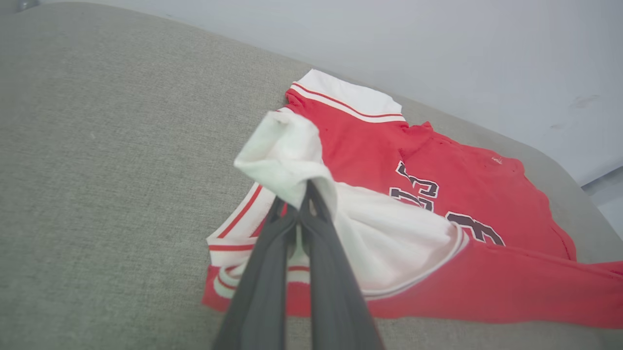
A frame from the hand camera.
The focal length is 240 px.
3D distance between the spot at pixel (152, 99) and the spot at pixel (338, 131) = 19.9 cm
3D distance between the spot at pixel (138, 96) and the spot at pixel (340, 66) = 45.9 cm
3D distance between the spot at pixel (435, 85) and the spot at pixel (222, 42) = 53.2 cm
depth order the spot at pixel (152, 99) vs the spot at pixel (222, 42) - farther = the spot at pixel (222, 42)
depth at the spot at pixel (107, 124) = 20.2 cm
